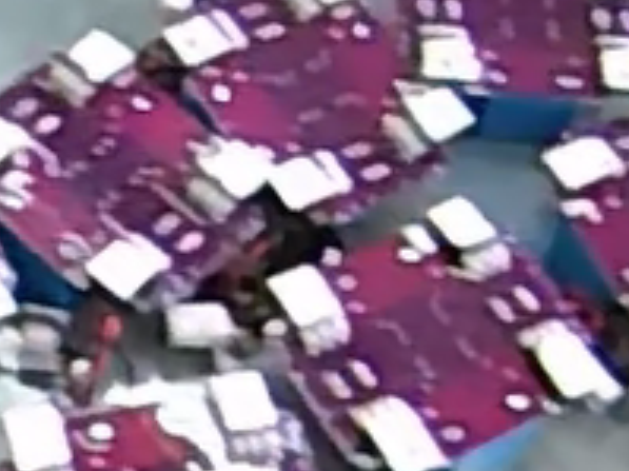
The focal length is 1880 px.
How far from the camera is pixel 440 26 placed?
28.18 inches

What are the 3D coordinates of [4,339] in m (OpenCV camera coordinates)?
(-0.104, 0.035, 0.626)

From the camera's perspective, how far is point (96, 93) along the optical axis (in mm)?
666

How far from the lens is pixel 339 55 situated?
2.278 feet

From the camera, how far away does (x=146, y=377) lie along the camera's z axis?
0.63 meters

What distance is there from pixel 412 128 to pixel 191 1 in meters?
0.09

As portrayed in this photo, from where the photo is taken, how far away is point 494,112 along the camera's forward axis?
0.70 metres

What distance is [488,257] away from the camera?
655mm

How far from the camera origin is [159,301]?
2.077ft

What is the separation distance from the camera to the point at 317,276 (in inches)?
25.14

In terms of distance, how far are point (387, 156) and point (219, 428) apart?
13.1 centimetres

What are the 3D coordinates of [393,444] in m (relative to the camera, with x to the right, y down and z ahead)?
(0.025, 0.067, 0.609)

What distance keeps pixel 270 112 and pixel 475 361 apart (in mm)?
119

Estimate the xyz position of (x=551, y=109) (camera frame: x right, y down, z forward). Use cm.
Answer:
(8.7, -4.7, 70.6)

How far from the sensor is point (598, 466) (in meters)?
0.65

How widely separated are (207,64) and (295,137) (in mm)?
42
